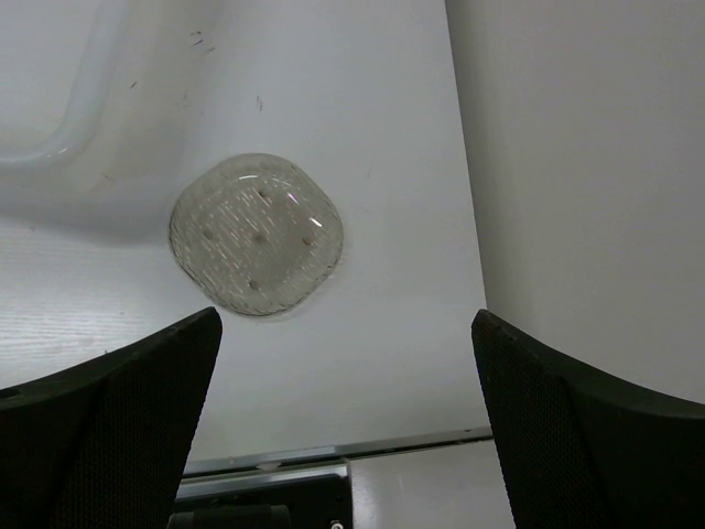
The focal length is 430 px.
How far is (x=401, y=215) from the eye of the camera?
1.468 ft

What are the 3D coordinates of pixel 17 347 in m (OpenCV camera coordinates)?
(-0.267, 0.067, 0.331)

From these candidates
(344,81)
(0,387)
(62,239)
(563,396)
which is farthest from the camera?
(344,81)

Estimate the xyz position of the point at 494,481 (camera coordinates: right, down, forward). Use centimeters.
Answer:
(12.4, 20.7, 40.5)

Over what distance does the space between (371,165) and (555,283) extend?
0.701 feet

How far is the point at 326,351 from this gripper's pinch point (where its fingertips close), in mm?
256

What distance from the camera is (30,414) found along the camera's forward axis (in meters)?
0.064

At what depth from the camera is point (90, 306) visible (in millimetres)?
351

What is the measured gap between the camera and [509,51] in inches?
17.98

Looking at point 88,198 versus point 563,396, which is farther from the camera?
point 88,198

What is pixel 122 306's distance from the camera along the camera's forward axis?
0.357 metres

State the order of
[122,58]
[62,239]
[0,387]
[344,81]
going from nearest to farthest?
[0,387] < [62,239] < [122,58] < [344,81]

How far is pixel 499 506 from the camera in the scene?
15.78 inches

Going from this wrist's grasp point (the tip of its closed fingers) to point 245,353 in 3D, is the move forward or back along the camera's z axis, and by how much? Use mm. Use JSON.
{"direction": "forward", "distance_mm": 227}

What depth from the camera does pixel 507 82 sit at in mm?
461

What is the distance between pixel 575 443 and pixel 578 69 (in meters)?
0.381

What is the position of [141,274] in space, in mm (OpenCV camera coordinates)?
(-188, 12, 367)

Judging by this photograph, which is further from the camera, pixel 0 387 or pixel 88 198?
pixel 88 198

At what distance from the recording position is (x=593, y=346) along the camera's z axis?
355mm

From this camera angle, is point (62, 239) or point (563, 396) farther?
point (62, 239)

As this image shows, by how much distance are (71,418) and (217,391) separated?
1.020ft

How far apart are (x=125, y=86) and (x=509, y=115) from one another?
15.03 inches

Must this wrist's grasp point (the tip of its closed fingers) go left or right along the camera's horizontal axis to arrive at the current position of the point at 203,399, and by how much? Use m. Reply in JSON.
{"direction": "left", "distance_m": 0.043}

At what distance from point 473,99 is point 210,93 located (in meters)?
0.291

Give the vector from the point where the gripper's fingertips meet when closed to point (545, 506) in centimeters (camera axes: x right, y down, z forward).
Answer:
(4.4, 3.2, -6.0)

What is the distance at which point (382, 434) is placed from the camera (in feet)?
1.290

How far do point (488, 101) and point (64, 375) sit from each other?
1.627 feet
